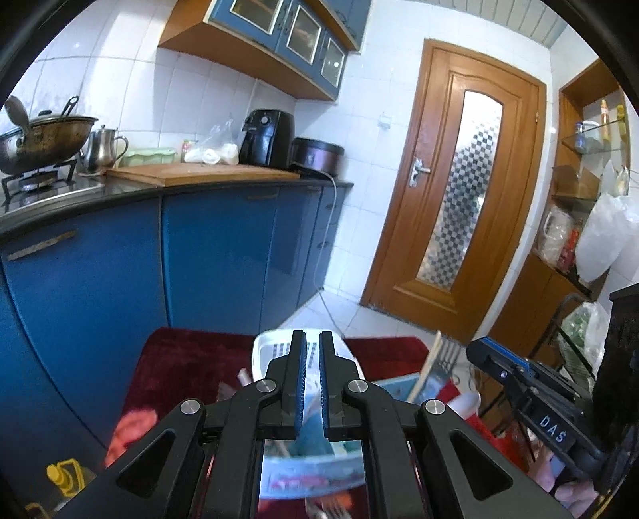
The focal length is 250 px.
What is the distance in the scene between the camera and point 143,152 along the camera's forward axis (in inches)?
25.54

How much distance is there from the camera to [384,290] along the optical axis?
5.321 ft

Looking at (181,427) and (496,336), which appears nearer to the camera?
(181,427)

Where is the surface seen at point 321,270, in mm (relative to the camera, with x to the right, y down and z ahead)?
(46, -17, 1630)

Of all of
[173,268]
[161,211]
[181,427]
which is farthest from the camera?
[173,268]

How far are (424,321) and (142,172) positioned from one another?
171.1 cm

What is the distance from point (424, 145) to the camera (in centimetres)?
121.6

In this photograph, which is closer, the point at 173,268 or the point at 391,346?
the point at 391,346

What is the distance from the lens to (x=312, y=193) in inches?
43.09

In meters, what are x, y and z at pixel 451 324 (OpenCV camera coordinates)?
(0.932, 0.350, 1.480)

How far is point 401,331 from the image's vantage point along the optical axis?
60.35 inches

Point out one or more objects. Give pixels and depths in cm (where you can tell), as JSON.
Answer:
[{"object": "fork", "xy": [449, 353]}, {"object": "chopstick", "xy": [425, 369], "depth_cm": 22.4}, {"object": "wooden door", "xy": [459, 200], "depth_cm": 124.2}]

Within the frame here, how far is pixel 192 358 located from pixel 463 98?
1.74m

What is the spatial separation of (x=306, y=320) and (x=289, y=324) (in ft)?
0.39

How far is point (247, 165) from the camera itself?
912 mm

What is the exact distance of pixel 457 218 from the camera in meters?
1.28

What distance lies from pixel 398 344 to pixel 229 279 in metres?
0.55

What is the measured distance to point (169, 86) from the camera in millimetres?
652
